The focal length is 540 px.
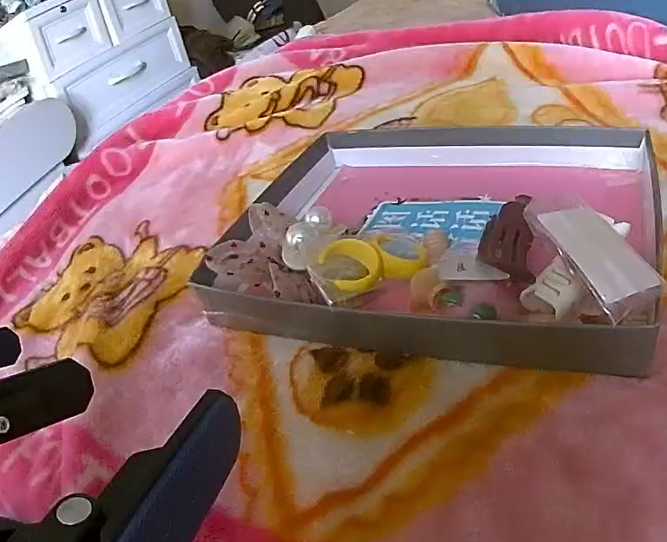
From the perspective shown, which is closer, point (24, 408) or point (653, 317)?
point (24, 408)

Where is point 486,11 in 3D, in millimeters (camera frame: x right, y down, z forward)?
(292, -531, 964)

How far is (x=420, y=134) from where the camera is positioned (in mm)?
467

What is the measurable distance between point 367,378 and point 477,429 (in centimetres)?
7.4

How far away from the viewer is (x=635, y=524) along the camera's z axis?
18.2 centimetres

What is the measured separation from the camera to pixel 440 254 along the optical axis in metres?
0.34

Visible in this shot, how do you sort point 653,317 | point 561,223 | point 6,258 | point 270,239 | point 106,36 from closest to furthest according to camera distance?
1. point 653,317
2. point 561,223
3. point 270,239
4. point 6,258
5. point 106,36

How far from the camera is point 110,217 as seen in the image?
0.58 meters

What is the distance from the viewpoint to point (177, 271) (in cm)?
46.2

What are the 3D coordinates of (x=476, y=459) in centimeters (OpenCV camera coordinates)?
(6.5, 9.1, 23.9)

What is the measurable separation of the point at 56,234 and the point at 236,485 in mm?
456

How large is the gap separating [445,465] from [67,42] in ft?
4.99

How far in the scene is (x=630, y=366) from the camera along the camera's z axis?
0.24 m

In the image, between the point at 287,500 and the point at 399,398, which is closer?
the point at 287,500

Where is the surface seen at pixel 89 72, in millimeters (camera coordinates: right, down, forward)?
(-741, -552, 1371)

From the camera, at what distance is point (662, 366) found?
242 millimetres

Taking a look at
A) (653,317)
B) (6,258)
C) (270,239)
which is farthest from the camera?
(6,258)

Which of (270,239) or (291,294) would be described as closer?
(291,294)

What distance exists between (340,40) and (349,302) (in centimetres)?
62.6

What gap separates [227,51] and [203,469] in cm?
189.8

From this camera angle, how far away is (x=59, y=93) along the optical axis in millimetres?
1294

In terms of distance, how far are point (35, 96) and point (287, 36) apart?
1.01m

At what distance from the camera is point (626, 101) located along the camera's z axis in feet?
1.50
